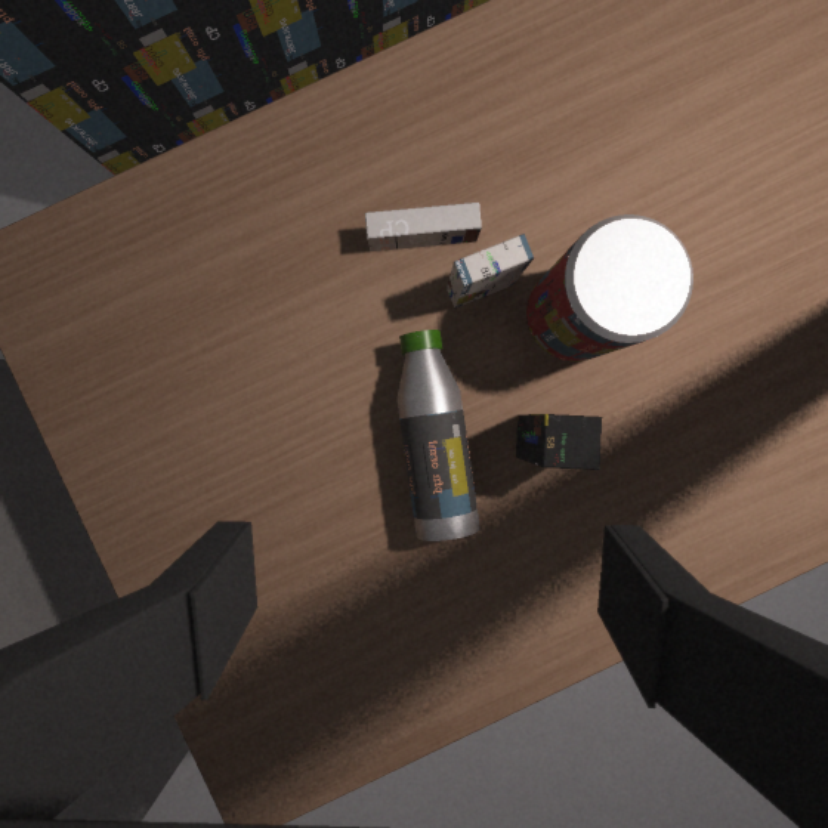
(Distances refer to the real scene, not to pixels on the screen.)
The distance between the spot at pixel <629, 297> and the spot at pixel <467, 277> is 98 mm.
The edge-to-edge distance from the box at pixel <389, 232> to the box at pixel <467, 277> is 25 mm.
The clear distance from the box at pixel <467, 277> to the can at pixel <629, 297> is 14 mm.
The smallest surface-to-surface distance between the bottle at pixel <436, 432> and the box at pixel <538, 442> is 37 mm.
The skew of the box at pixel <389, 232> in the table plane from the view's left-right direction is 5°.
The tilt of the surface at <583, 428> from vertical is 90°.
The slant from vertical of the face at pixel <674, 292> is 90°.
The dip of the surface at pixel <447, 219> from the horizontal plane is 0°.
